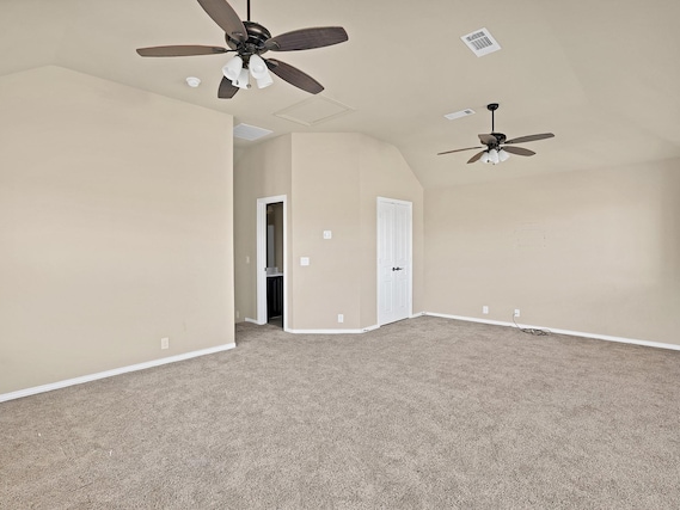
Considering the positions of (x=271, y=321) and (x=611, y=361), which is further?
(x=271, y=321)

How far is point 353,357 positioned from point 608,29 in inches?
146

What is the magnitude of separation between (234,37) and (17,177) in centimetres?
255

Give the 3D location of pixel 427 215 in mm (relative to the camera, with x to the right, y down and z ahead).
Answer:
(1658, -747, 6716)

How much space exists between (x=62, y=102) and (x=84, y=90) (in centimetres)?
23

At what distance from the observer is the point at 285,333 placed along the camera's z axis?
5280mm

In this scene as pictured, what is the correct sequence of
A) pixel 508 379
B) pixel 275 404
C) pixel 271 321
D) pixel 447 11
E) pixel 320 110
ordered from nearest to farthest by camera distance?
pixel 447 11 < pixel 275 404 < pixel 508 379 < pixel 320 110 < pixel 271 321

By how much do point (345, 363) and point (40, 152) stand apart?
3.61 m

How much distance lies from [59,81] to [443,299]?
6.07 metres

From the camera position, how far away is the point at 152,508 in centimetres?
181

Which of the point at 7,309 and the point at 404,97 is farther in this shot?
the point at 404,97

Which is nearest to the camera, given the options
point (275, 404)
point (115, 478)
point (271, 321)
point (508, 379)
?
point (115, 478)

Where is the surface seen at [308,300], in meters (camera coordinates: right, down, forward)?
(-0.46, 0.68, 5.31)

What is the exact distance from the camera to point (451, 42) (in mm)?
2850

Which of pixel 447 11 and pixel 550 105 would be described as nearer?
pixel 447 11

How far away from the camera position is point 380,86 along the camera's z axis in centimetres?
368

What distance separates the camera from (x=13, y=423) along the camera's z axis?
270cm

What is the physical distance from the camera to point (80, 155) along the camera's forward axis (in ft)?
11.4

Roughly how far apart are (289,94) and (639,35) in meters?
3.03

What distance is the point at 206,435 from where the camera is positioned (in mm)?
2498

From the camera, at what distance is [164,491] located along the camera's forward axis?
1.93 m

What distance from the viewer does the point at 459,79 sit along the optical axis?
3457 mm

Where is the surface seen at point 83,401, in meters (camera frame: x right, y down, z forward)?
(-2.19, 1.26, 3.05)
